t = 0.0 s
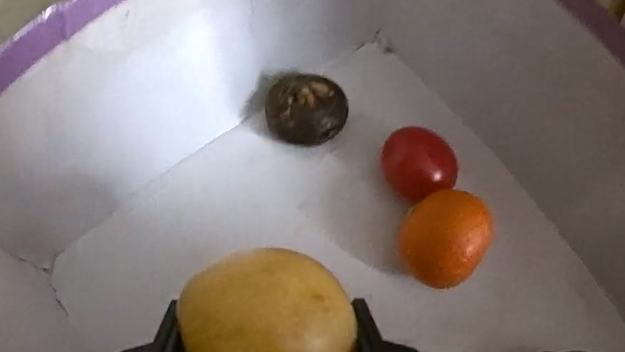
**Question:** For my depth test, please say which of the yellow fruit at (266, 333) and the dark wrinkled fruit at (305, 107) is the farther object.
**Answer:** dark wrinkled fruit

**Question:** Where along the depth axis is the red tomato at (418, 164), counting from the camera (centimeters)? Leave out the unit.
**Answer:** 18.9

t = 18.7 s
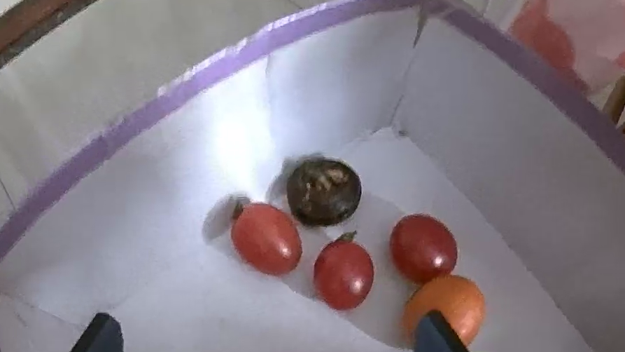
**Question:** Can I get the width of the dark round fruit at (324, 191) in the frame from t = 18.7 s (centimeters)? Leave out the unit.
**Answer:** 4.3

